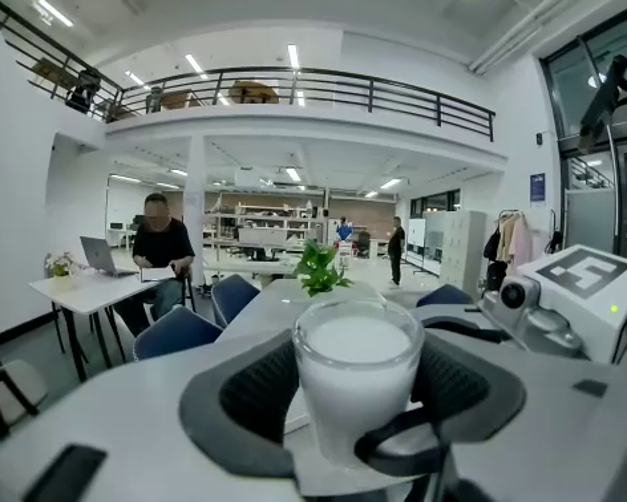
1. How far back from the lens is pixel [283, 326]?
2.5 feet.
2. Estimate the camera's range to pixel [473, 213].
10.3 feet.
3. Can you tell how far pixel [342, 128] is from the camera?
8.6 feet.
4. Can you tell if pixel [477, 250] is closer to the camera than pixel [452, 136]?
Nope.
5. depth from camera for pixel [411, 148]
8.5 feet.
6. distance camera pixel [368, 53]
8.7 feet.
